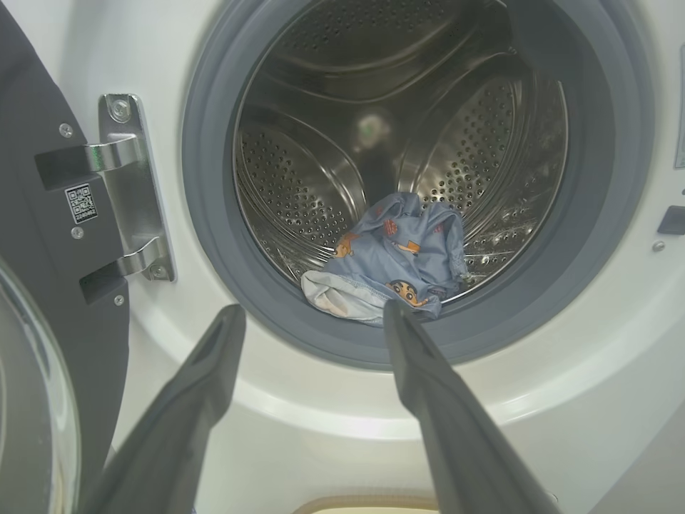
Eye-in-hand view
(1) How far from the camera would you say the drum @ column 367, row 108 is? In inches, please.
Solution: 21.0 inches.
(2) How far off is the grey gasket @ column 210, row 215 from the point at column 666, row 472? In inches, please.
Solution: 31.7 inches.
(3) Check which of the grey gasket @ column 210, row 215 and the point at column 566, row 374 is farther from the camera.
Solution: The point at column 566, row 374.
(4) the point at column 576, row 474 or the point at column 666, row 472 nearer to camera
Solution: The point at column 576, row 474.
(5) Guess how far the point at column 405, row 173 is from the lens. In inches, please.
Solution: 22.7 inches.
